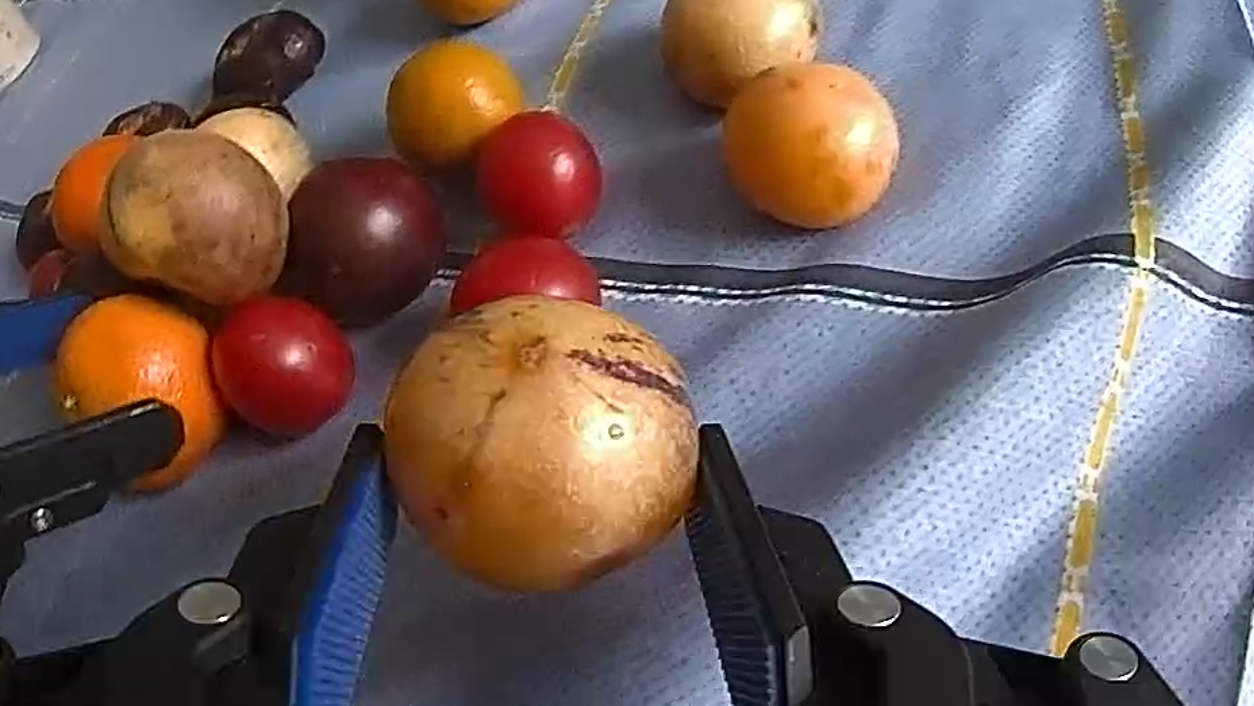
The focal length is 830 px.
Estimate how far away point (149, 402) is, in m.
0.16
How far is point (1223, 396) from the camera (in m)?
0.12
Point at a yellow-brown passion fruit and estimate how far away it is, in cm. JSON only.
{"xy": [542, 445], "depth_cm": 10.4}
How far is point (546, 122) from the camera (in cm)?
19.3
